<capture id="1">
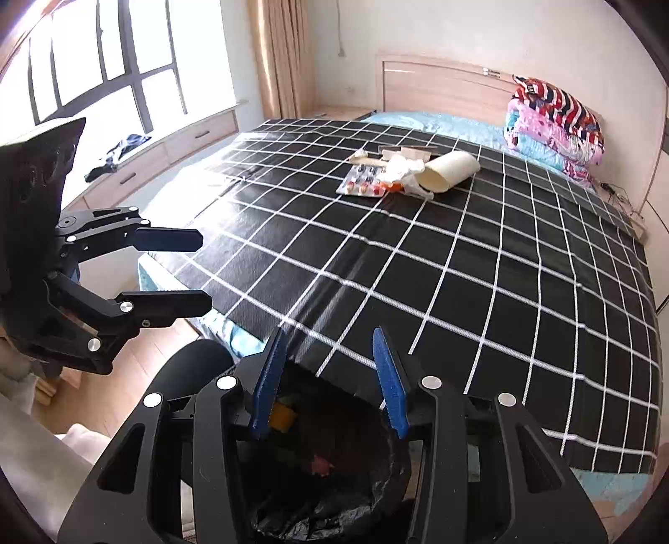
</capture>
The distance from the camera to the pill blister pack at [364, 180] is 0.323 m.
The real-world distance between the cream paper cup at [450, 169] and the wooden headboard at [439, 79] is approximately 1.791 m.
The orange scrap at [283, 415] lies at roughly 0.359 m from the camera.
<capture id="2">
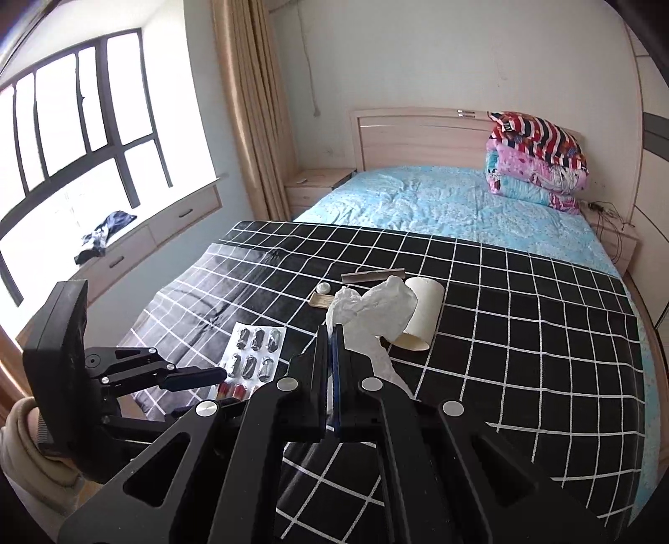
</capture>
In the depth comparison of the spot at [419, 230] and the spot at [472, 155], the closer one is the spot at [419, 230].
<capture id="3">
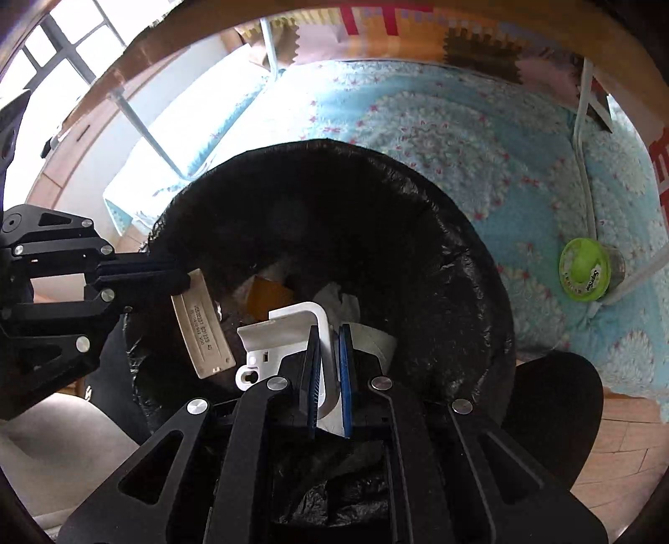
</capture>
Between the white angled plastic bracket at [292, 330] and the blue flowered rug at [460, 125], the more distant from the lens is the blue flowered rug.
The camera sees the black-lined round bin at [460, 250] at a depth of 0.100 m.
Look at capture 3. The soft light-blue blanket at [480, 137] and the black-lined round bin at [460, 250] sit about 0.295 m from each other.
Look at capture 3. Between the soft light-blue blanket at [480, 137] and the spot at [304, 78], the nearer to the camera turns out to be the soft light-blue blanket at [480, 137].
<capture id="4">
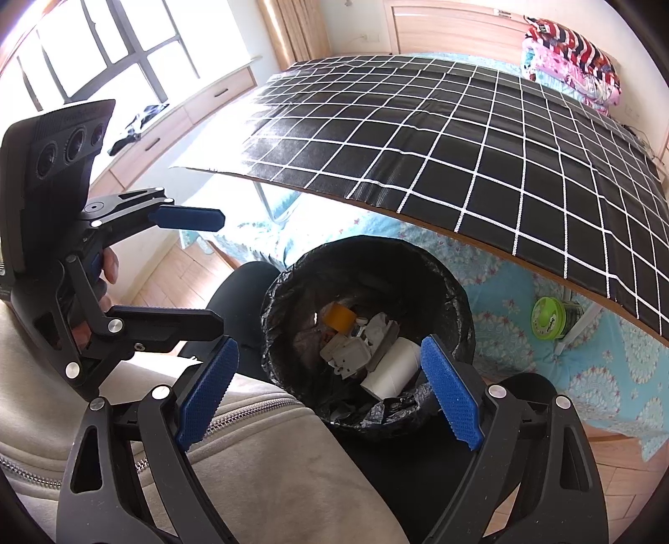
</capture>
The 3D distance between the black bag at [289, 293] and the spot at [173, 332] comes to 0.239 m.
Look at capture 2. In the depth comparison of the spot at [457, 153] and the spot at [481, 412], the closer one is the spot at [481, 412].
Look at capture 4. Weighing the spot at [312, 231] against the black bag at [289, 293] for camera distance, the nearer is the black bag at [289, 293].
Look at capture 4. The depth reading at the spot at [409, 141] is 0.235 m.
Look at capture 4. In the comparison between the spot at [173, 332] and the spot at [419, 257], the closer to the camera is the spot at [173, 332].
